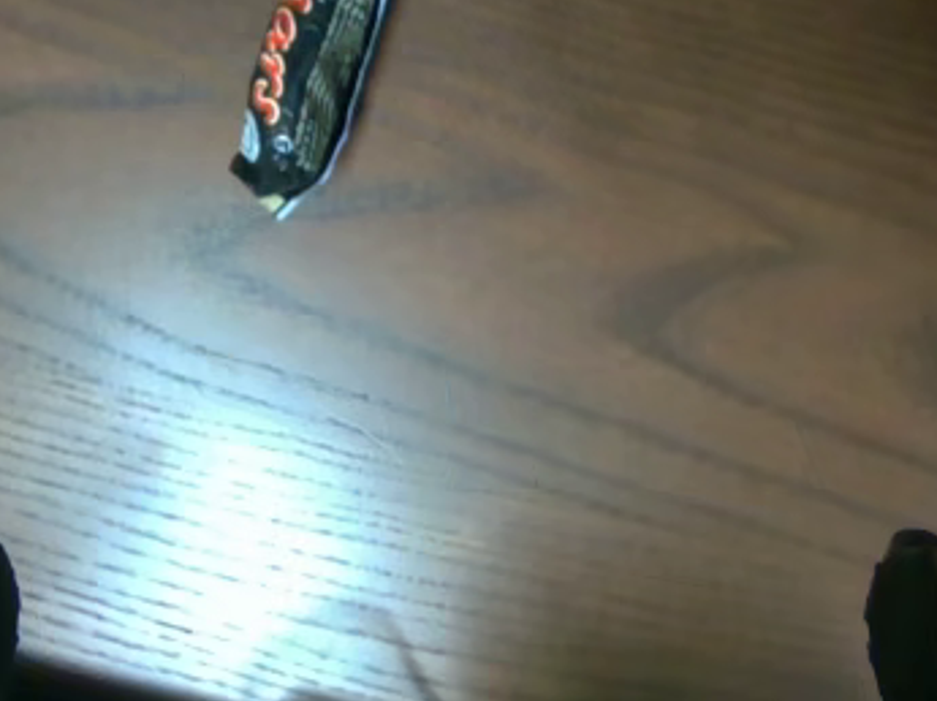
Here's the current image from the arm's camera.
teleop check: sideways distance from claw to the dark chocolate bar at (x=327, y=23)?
Roughly 32mm left for the dark chocolate bar at (x=327, y=23).
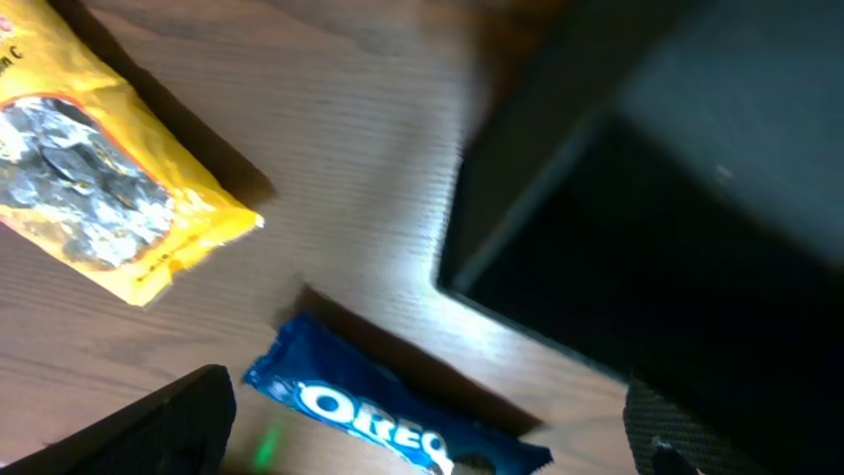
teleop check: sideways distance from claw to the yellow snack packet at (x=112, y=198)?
Roughly 137mm left for the yellow snack packet at (x=112, y=198).
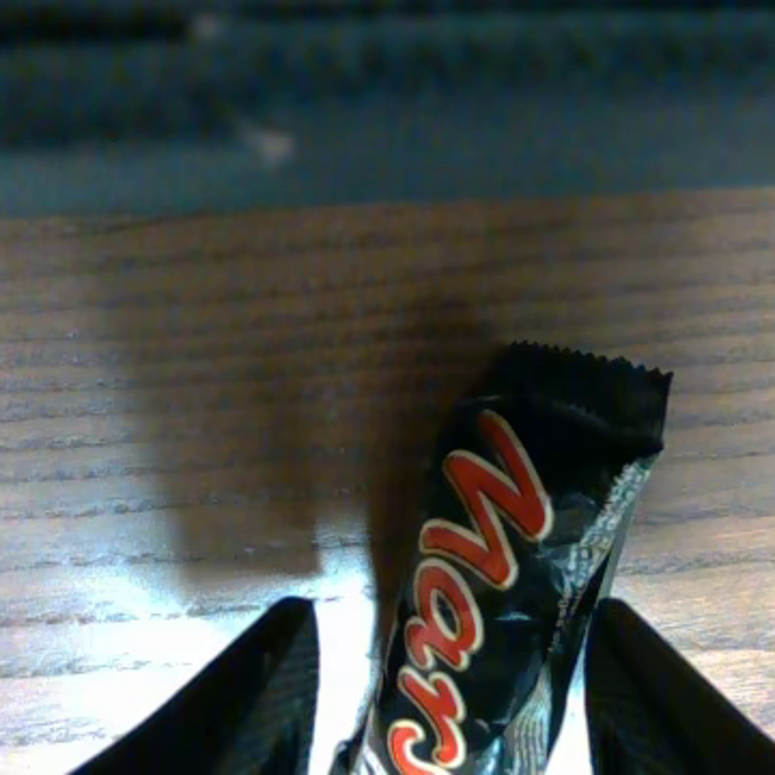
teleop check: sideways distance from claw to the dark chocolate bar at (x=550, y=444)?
Roughly 13mm right for the dark chocolate bar at (x=550, y=444).
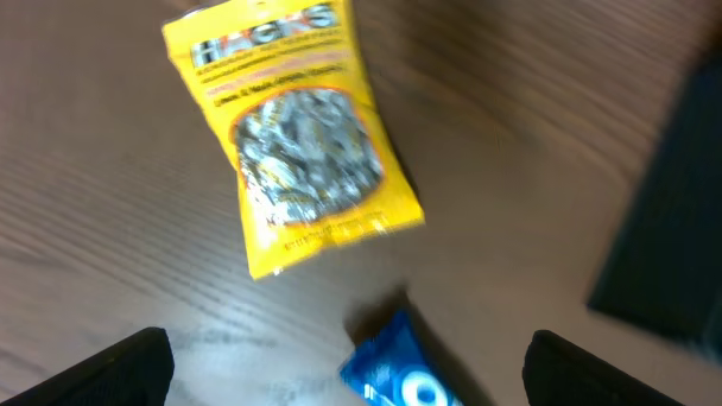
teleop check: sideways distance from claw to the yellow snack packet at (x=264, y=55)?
Roughly 46mm left for the yellow snack packet at (x=264, y=55).
